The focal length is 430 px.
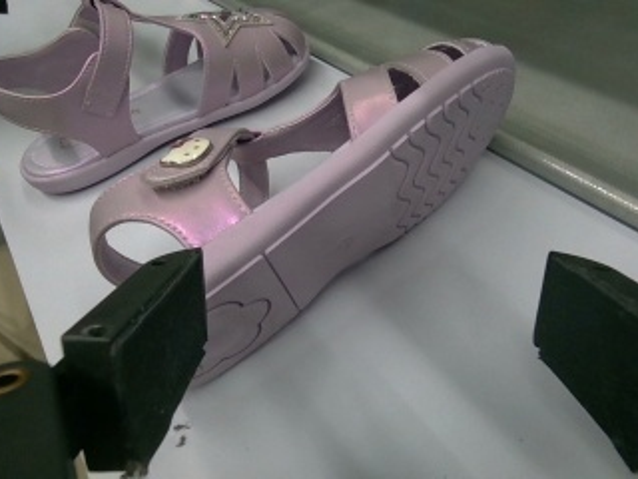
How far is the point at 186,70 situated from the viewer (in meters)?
0.286

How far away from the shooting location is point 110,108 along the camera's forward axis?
225 millimetres

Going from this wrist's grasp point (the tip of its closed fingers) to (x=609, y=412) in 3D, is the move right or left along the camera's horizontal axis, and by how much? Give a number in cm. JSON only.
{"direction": "right", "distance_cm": 3.9}

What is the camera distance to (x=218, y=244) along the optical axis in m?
0.124

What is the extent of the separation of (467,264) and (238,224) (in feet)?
0.318

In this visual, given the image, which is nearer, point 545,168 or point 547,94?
point 545,168

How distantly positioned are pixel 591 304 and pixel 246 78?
226mm

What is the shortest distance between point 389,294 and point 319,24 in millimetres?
235

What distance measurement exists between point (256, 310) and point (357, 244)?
1.71 inches

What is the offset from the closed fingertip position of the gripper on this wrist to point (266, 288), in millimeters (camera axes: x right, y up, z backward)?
(-28, -7, -24)

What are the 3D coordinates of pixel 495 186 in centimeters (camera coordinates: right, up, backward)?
(8.1, 2.4, -19.7)

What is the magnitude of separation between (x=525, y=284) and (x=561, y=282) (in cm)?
8.3

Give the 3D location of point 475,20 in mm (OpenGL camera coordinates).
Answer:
(106, 148, -289)

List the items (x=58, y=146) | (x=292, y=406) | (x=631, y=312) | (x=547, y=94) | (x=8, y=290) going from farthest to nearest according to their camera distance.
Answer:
(x=8, y=290)
(x=58, y=146)
(x=547, y=94)
(x=292, y=406)
(x=631, y=312)

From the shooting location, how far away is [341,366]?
155mm

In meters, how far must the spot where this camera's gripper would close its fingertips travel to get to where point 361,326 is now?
0.057

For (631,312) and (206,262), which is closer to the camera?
(631,312)

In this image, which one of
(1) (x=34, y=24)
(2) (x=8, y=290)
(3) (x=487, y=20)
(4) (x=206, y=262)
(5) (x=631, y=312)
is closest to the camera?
(5) (x=631, y=312)

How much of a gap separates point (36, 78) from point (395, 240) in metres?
0.215

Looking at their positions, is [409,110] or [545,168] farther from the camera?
[545,168]

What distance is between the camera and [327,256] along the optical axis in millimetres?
148

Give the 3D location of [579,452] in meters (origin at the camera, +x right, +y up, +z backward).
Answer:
(0.078, -0.063, -0.126)

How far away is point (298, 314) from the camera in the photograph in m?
0.171

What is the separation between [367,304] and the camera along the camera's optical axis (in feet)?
0.556

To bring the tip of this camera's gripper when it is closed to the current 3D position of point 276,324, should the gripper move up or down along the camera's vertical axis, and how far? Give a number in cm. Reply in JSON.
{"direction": "down", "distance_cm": 2.2}

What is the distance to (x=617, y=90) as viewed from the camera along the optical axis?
222mm

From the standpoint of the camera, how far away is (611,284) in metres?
0.077
